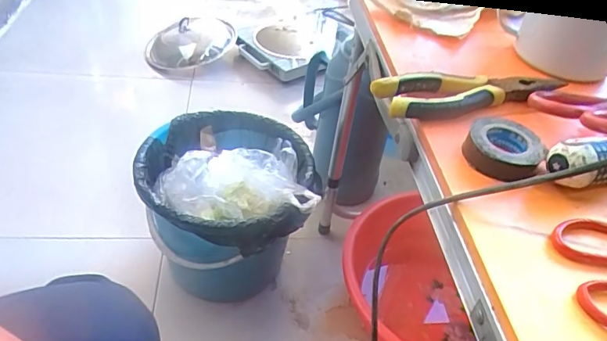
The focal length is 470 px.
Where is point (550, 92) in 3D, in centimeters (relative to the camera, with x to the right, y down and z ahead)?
(21.0, -6.6, 40.0)

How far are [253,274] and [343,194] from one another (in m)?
0.32

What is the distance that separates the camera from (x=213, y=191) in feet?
2.31

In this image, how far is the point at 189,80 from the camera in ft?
4.61

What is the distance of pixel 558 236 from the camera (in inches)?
11.47

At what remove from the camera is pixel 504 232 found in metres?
0.29

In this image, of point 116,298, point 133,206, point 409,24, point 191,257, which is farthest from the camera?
point 133,206

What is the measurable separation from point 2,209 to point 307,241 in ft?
2.27

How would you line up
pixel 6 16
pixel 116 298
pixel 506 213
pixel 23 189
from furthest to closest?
pixel 6 16 > pixel 23 189 > pixel 116 298 > pixel 506 213

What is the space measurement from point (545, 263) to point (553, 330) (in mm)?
47

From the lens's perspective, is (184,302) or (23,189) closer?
(184,302)

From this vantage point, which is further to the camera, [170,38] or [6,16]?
[6,16]

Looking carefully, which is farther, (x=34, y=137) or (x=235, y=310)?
(x=34, y=137)

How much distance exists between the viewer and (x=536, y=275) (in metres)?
0.27

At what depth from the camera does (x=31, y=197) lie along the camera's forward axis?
3.610 feet

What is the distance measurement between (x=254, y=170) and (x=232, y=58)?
26.57 inches

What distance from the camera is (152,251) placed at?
0.96 m

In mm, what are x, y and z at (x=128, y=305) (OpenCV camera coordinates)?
(-129, 100, 347)

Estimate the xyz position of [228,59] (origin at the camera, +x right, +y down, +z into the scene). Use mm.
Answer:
(-215, -315, 1335)

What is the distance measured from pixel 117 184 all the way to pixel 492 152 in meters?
0.88

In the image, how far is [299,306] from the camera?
0.84 m

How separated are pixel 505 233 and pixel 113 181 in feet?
3.04

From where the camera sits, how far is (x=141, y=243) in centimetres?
94.8
